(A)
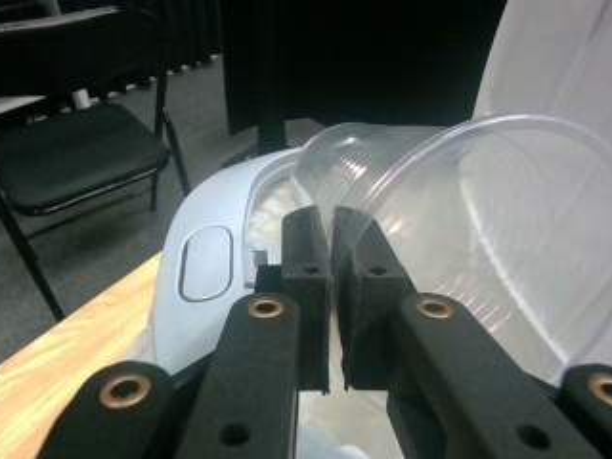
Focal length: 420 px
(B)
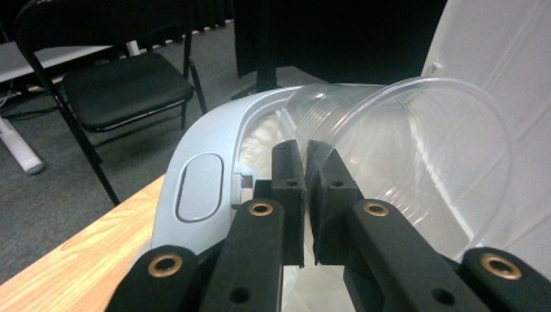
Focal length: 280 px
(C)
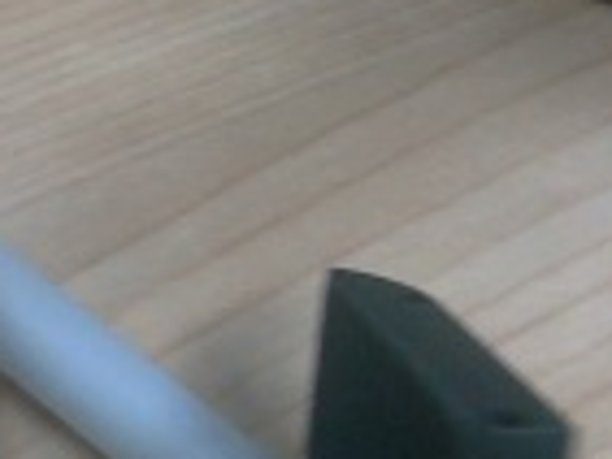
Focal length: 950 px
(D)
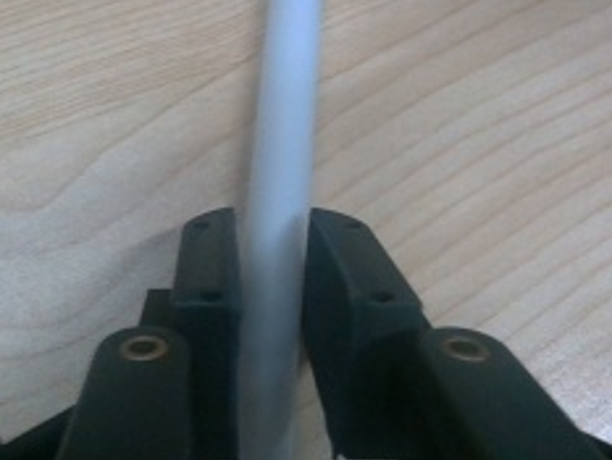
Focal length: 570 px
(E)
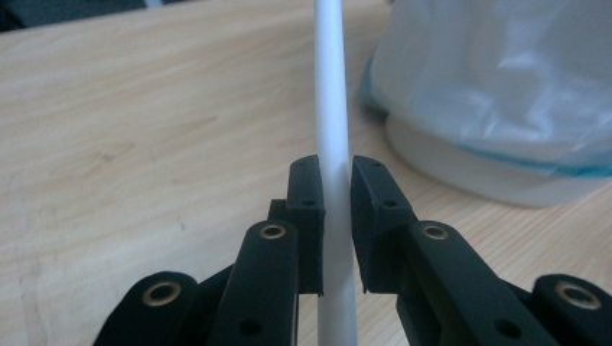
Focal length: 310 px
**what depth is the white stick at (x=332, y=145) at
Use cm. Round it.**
The camera is separated from the white stick at (x=332, y=145) by 11 cm.

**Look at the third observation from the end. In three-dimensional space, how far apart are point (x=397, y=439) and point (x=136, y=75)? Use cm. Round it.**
Measured point to point, point (x=397, y=439) and point (x=136, y=75) are 7 cm apart.

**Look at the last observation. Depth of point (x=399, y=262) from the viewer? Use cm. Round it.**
The z-distance from the camera to point (x=399, y=262) is 8 cm.

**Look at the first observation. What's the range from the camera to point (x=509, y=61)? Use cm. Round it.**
Point (x=509, y=61) sits 21 cm from the camera.

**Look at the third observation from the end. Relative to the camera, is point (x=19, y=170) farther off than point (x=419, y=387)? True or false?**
true

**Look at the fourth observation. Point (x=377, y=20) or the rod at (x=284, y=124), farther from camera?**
Of point (x=377, y=20) and the rod at (x=284, y=124), the one farther from the camera is point (x=377, y=20).

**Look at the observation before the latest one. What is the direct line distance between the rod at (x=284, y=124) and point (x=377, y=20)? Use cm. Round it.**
The distance separating the rod at (x=284, y=124) and point (x=377, y=20) is roughly 5 cm.

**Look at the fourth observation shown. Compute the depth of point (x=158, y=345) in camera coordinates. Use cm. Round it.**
The z-distance from the camera to point (x=158, y=345) is 7 cm.

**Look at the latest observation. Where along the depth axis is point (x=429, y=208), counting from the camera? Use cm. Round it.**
Point (x=429, y=208) sits 25 cm from the camera.

